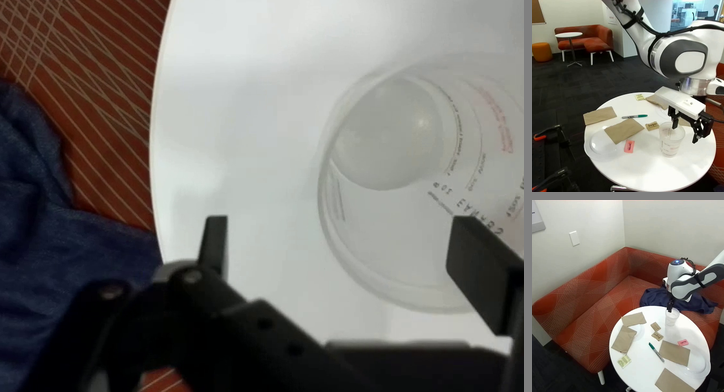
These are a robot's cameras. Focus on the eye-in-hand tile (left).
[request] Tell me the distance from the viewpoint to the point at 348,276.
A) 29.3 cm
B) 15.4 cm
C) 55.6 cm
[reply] A
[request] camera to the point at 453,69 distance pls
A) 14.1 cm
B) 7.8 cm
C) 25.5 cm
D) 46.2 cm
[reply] C
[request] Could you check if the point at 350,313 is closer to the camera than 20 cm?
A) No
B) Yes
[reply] A
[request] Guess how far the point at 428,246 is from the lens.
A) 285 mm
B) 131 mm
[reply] A
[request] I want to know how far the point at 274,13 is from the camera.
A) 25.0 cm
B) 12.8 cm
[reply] A
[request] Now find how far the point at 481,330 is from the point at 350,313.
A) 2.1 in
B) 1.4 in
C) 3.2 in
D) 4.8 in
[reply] C
